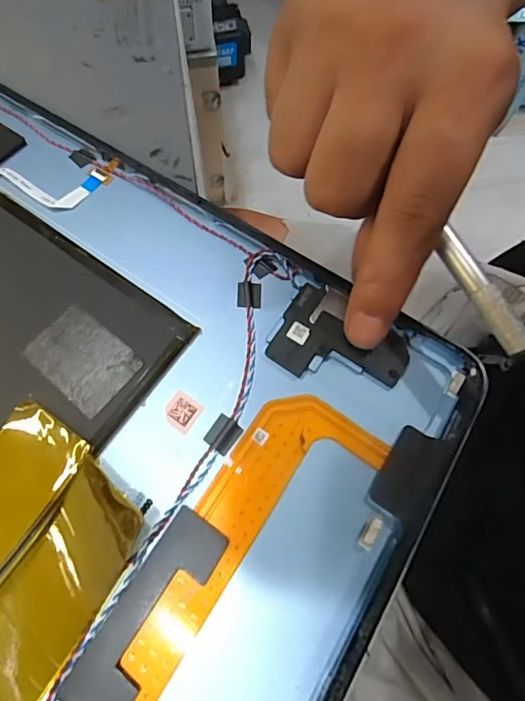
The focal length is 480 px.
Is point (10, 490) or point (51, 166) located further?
point (51, 166)

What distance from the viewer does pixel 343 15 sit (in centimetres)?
12.0

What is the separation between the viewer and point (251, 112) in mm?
1366

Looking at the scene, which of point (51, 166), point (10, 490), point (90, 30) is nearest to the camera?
point (10, 490)

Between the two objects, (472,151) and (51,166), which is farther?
(51,166)

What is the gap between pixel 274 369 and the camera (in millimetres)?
159

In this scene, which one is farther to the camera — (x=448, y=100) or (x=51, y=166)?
(x=51, y=166)

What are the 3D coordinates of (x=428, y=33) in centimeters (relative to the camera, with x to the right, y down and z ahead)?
(4.3, -8.3, 11.5)

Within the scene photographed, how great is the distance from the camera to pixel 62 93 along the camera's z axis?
196mm

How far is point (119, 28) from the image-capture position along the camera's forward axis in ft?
0.697

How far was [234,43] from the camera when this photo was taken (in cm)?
115.8

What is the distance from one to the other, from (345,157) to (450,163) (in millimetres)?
27

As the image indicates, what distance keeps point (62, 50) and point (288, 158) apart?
15.0 centimetres

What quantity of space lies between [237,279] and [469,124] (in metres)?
0.086

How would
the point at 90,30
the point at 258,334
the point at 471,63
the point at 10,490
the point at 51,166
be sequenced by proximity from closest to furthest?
1. the point at 471,63
2. the point at 10,490
3. the point at 258,334
4. the point at 51,166
5. the point at 90,30

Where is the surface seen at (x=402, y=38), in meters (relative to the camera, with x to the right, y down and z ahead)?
(0.036, -0.082, 0.115)

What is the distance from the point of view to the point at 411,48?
116 mm

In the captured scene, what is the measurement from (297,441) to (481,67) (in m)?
0.113

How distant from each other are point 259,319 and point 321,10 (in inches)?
3.76

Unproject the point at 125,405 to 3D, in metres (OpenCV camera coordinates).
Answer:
(-0.043, 0.014, 0.150)

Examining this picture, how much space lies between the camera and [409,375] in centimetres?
16.1

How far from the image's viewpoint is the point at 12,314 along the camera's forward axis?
15.8 centimetres

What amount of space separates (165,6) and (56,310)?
18.0cm
